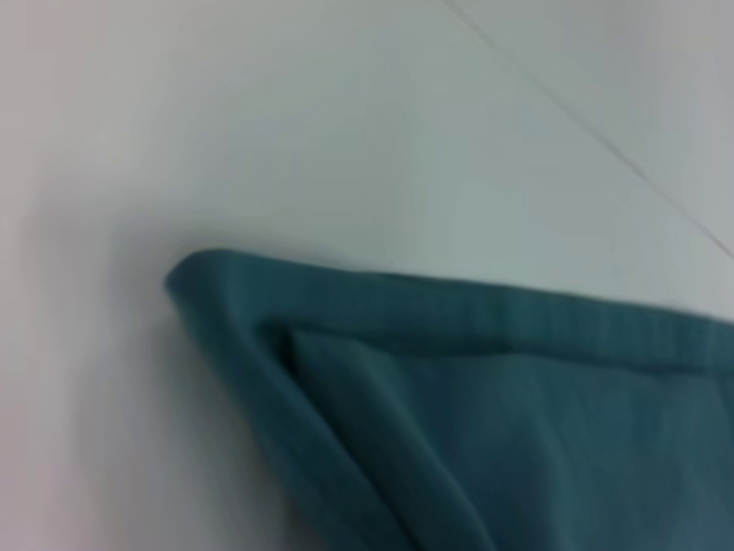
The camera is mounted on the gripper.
Report the depth value at the point at x=461, y=119. -> About 0.370 metres
What's the camera's distance to the point at x=667, y=7? -> About 0.621 metres
in the picture how much farther away the point at x=582, y=195 is than the point at x=429, y=102 -> About 0.078 metres
What's the extra depth of the point at x=406, y=62 beyond the point at x=286, y=514? -> About 0.112 metres
From this vantage point, how far off is the point at x=80, y=358? -> About 0.206 metres
How far apart, point to point, are the point at x=667, y=7 and the point at x=582, y=195? -> About 0.275 metres
